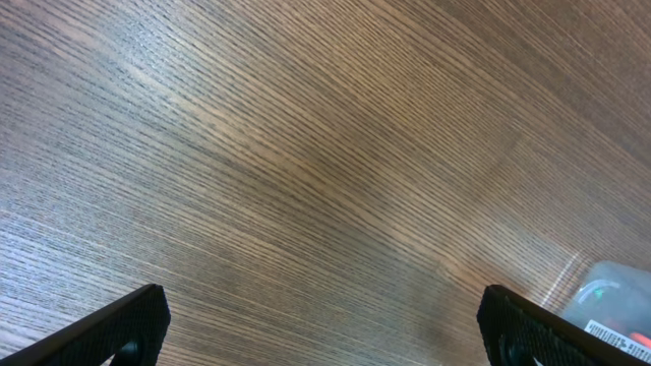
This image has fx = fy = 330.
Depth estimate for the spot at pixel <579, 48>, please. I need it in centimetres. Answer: About 20.2 centimetres
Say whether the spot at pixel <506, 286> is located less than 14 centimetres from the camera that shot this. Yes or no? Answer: No
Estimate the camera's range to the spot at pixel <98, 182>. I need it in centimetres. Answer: About 15.0 centimetres
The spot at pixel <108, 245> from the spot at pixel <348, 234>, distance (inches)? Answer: About 4.7 inches
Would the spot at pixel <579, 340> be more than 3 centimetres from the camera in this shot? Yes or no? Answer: Yes
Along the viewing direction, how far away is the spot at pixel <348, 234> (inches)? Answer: About 7.2 inches
